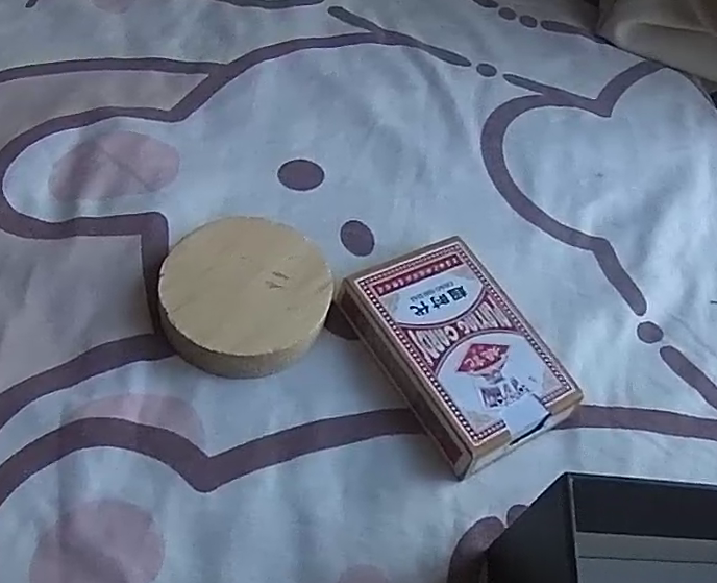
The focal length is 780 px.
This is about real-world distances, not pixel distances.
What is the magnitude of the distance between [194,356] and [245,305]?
26 mm

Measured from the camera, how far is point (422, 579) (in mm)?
249

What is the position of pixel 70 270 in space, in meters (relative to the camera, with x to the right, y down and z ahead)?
(-0.116, -0.014, 0.302)

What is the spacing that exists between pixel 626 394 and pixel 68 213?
250 millimetres

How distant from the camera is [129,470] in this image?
256mm

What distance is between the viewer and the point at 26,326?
0.284m

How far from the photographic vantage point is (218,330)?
0.916 ft

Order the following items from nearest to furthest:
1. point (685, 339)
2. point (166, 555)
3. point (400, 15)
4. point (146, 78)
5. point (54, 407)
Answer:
point (166, 555) < point (54, 407) < point (685, 339) < point (146, 78) < point (400, 15)

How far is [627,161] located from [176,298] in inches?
10.14

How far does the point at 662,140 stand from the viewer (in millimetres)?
431

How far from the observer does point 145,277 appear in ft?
0.995

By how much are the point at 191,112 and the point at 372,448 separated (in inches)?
7.62

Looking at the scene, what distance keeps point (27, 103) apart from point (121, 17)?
0.283ft

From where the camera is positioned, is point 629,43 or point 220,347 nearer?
point 220,347

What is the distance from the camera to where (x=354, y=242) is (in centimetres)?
33.4

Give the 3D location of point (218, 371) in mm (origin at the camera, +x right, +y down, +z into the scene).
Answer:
(-51, 28, 281)

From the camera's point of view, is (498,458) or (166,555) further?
(498,458)

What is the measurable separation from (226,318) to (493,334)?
0.101m

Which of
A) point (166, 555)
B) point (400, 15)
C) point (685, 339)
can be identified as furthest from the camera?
point (400, 15)

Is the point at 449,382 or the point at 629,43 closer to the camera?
the point at 449,382

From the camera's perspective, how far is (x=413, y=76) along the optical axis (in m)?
0.416

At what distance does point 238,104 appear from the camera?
0.377 meters

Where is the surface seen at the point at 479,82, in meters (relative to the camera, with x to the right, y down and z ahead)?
(0.063, -0.120, 0.426)
